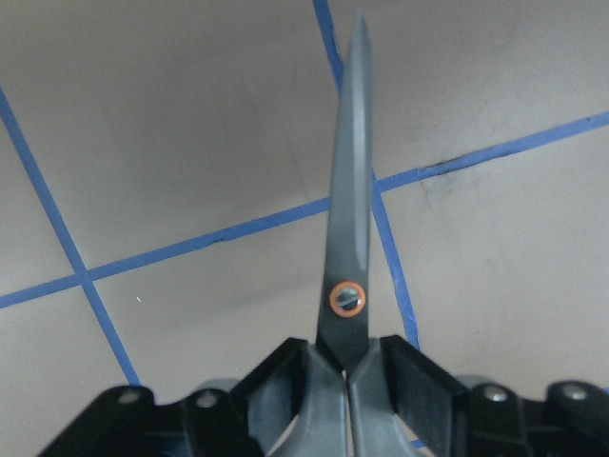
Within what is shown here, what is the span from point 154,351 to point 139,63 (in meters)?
0.231

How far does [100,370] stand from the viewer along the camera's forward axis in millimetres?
377

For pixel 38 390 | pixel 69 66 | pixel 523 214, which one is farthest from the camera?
pixel 38 390

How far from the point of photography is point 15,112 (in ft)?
1.074

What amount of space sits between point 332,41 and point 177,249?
0.199m

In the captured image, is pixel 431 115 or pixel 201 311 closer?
pixel 431 115

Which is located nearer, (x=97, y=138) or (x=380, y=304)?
(x=97, y=138)

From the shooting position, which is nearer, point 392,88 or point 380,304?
point 392,88

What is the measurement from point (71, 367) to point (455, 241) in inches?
13.38

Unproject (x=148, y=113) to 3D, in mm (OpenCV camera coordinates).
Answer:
(-119, -85, 329)

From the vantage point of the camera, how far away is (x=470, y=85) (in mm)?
331

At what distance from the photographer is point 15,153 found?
33.4 cm

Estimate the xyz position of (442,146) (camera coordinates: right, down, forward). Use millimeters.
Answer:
(103, -63, 340)

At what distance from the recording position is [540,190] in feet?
1.148

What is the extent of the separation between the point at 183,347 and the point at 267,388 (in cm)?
28.8

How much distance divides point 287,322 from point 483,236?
0.575 feet

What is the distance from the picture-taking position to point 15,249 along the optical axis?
351 millimetres

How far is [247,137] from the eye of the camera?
33.5 centimetres

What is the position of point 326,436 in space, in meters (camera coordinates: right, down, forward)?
(0.004, 0.052, 0.109)

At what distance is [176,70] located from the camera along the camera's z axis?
0.323m

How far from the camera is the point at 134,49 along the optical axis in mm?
319

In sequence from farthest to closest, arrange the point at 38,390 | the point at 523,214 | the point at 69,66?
the point at 38,390
the point at 523,214
the point at 69,66
